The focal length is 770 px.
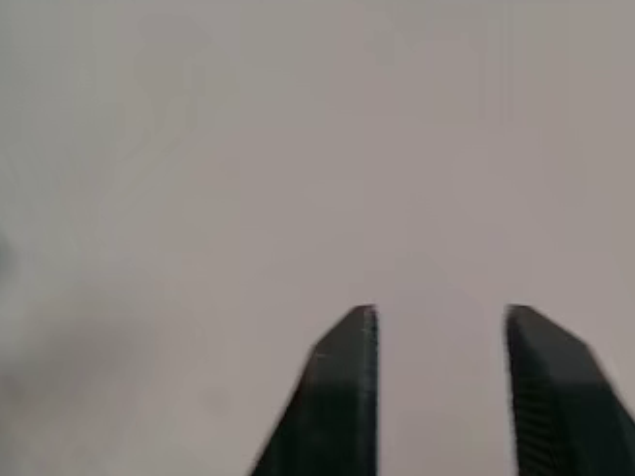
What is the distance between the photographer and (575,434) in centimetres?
7.3

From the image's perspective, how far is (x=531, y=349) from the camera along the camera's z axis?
0.087 m

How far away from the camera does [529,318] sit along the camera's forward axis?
9.3 centimetres

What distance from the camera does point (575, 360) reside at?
0.270 feet

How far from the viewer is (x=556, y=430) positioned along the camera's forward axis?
76 millimetres

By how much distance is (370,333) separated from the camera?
0.094 meters

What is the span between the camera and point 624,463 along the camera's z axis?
0.070m
